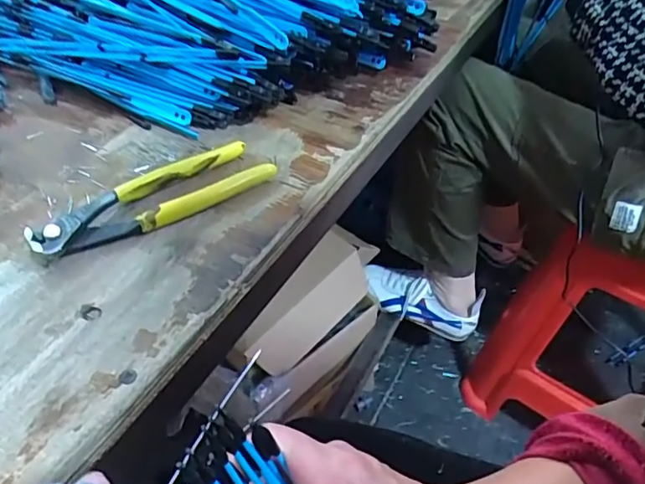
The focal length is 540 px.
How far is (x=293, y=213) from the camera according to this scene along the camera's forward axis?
37.5 cm

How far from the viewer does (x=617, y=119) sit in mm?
724

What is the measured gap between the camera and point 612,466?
0.252 m

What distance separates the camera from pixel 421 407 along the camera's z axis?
1.159m

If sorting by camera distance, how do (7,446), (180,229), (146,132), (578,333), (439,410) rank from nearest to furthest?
(7,446), (180,229), (146,132), (439,410), (578,333)

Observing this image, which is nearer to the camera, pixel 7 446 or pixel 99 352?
pixel 7 446

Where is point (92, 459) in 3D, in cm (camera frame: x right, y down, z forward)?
(-10.6, 10.1, 25.0)

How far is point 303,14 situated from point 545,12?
0.473m

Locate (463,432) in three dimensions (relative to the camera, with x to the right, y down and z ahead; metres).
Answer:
(0.295, 0.399, 1.132)

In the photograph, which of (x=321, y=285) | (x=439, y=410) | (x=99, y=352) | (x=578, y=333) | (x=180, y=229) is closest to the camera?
(x=99, y=352)

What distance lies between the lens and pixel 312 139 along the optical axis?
0.444 meters

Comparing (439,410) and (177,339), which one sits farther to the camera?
(439,410)

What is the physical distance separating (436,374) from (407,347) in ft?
0.308

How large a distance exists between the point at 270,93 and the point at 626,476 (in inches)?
13.55

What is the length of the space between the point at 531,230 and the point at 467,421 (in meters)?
0.434

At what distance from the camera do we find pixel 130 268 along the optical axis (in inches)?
13.06

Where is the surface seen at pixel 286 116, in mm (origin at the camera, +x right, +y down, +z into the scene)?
(-31, -109, 473)

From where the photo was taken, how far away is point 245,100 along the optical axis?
0.429m

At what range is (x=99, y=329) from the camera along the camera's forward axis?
29.6cm

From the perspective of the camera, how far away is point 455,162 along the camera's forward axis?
31.64 inches

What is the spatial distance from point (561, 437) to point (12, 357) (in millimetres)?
284

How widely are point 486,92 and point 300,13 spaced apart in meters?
0.422
